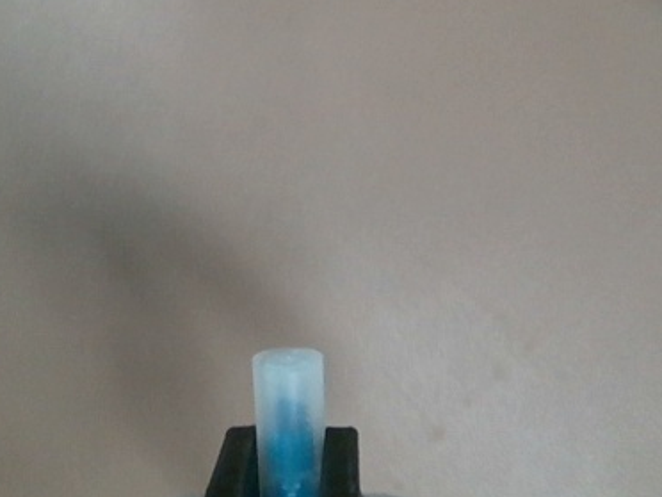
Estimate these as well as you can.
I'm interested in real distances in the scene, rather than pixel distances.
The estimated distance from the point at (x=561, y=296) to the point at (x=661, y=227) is 6.9 cm.
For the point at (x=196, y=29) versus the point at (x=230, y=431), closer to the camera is the point at (x=230, y=431).
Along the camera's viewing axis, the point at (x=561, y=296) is 37.2 cm out.
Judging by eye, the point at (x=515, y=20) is 38.2 cm from the camera.
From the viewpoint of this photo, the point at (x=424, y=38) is 38.1 cm away.
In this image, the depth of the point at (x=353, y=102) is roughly 37.7 cm.
